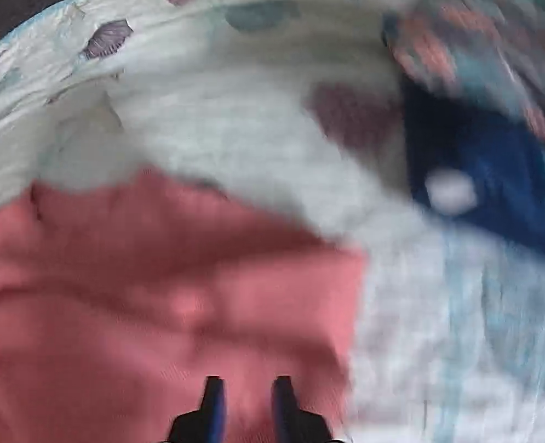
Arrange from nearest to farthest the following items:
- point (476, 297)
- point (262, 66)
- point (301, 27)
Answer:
point (476, 297) → point (262, 66) → point (301, 27)

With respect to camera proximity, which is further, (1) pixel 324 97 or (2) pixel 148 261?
(1) pixel 324 97

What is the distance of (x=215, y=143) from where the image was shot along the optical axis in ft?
0.84

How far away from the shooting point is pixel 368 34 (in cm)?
42.7

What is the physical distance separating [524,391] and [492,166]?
13.6 cm

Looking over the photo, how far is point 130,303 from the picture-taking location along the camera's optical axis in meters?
0.17

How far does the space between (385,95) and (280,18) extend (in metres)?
0.27

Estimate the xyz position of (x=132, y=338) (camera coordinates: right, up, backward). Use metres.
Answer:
(-0.075, -0.060, -0.161)

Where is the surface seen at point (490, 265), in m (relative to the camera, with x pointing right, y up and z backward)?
(0.145, -0.020, -0.190)

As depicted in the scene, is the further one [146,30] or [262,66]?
[146,30]

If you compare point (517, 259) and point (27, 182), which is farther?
point (27, 182)

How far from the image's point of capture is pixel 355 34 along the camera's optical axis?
0.43 m

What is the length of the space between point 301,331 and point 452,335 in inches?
3.71

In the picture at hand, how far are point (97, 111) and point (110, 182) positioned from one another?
0.12 meters

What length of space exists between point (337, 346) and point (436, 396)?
6.9 cm

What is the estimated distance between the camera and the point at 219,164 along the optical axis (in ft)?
0.80

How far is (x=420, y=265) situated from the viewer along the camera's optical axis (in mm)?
192

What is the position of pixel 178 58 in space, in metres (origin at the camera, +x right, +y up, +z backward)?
(-0.136, 0.260, -0.469)

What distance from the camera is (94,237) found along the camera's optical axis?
8.28 inches

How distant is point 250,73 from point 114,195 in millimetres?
182

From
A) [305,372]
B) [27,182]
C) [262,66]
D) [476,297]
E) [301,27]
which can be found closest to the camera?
[305,372]

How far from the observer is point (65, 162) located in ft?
0.89

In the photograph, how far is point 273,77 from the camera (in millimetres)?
308
